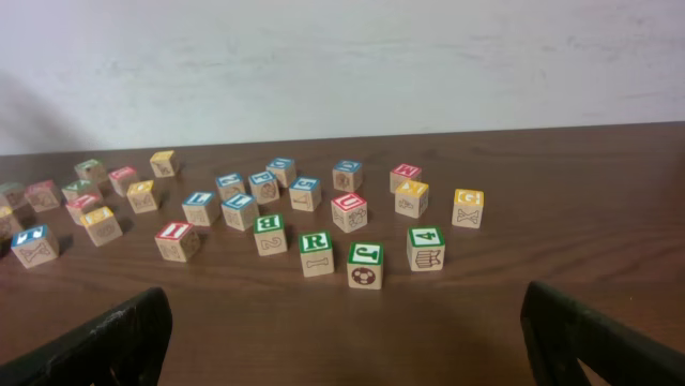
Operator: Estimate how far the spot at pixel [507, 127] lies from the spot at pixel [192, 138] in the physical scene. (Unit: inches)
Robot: About 22.3 inches, straight-line.
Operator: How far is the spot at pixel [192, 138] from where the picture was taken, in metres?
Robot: 0.640 metres or so.
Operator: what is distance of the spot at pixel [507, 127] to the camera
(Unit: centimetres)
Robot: That's 60.3 centimetres.
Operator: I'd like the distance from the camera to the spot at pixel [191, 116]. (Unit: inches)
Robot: It's about 24.3 inches away.
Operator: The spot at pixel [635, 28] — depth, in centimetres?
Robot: The depth is 51.2 centimetres.
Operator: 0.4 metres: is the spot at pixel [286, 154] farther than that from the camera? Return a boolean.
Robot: true
